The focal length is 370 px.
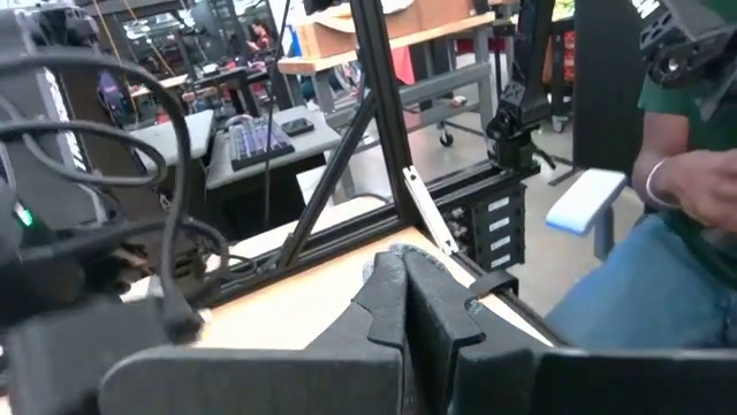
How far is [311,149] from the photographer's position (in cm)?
101.8

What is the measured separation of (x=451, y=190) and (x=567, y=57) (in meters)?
2.56

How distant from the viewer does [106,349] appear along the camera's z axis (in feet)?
0.45

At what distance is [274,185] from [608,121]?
1834mm

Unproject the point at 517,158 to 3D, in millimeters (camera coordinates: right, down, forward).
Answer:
(287, -103, 730)

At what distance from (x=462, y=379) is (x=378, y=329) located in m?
0.02

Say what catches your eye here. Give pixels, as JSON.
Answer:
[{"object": "seated person", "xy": [679, 183]}]

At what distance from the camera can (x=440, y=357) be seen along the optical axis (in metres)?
0.07

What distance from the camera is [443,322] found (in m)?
0.07

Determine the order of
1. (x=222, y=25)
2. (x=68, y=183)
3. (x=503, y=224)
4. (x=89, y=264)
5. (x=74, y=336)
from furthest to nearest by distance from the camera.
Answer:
(x=222, y=25) → (x=503, y=224) → (x=68, y=183) → (x=89, y=264) → (x=74, y=336)

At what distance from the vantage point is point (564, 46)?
264.6cm

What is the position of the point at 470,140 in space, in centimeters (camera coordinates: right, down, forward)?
(76.1, -54.6, 287.1)

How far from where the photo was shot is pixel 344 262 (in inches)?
24.07

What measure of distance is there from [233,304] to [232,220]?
412 mm

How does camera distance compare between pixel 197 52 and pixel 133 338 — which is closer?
pixel 133 338

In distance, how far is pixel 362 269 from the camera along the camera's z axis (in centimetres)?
58.4

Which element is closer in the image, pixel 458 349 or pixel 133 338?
pixel 458 349

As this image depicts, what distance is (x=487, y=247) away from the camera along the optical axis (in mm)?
721
